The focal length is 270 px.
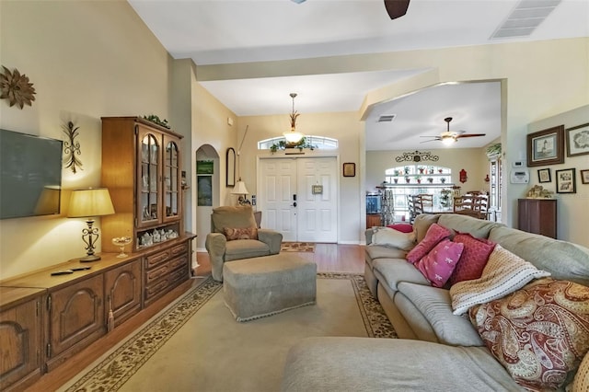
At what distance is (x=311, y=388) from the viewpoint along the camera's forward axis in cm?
105

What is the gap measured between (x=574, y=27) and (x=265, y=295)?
5202 mm

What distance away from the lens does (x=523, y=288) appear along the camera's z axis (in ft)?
4.69

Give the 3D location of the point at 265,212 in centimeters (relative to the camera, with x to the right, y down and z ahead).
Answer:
(-70, 39, 653)

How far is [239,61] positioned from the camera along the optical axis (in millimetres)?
4348

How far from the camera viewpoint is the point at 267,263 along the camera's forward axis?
111 inches

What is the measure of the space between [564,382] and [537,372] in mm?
101

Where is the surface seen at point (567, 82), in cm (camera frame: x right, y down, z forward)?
(388, -162, 383)

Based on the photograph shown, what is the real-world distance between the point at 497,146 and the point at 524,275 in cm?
738

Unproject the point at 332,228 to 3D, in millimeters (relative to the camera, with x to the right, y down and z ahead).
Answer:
(898, 768, 6328)

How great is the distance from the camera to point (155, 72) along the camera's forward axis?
3.81 meters

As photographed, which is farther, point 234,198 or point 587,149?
point 234,198

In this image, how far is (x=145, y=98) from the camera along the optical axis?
362 centimetres

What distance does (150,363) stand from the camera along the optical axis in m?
1.92

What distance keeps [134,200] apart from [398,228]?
133 inches

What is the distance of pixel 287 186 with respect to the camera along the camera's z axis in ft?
21.2

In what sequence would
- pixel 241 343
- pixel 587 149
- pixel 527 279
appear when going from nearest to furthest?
pixel 527 279
pixel 241 343
pixel 587 149

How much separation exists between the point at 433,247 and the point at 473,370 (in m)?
1.48

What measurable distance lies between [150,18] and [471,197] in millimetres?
6180

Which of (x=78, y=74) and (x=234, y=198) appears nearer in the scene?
(x=78, y=74)

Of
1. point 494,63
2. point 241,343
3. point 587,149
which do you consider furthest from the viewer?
point 494,63

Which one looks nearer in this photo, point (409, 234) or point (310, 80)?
point (409, 234)

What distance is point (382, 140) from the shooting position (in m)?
8.16
